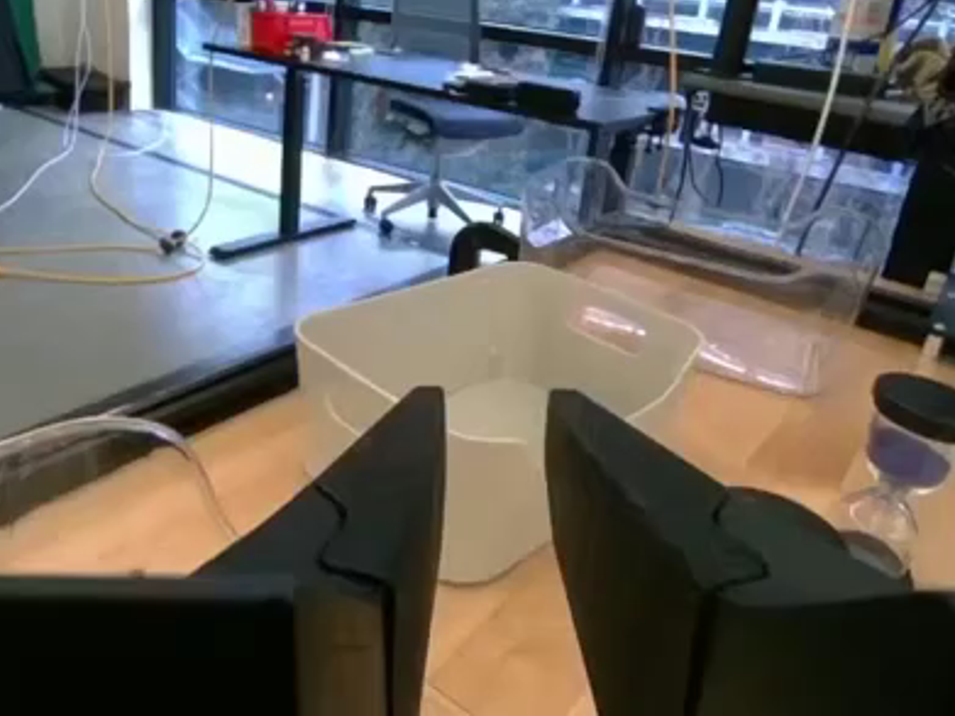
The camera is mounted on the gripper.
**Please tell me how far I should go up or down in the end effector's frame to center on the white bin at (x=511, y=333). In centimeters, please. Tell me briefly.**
The gripper should go 15.3cm down.

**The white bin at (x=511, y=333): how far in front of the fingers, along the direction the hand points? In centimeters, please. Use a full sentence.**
Projected onto the approach axis, the distance from the fingertips to the white bin at (x=511, y=333) comes to 38.3cm.

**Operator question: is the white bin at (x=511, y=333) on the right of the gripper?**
Yes

